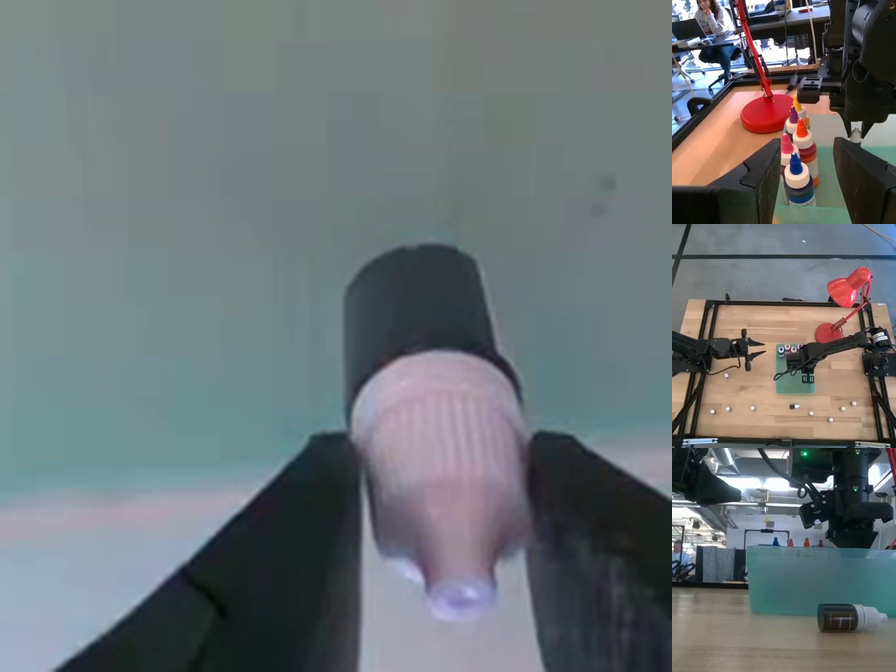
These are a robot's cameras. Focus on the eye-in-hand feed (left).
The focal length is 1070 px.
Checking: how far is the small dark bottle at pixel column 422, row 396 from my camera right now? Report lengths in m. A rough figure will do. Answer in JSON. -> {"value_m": 0.10}
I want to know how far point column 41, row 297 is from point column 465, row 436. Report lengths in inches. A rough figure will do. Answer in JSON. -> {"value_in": 3}
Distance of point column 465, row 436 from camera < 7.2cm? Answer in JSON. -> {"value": false}
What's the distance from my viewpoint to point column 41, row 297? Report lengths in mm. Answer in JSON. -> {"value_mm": 142}
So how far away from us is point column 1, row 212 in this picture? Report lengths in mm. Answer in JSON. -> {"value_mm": 137}
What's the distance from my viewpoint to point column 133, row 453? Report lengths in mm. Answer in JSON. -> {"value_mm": 151}
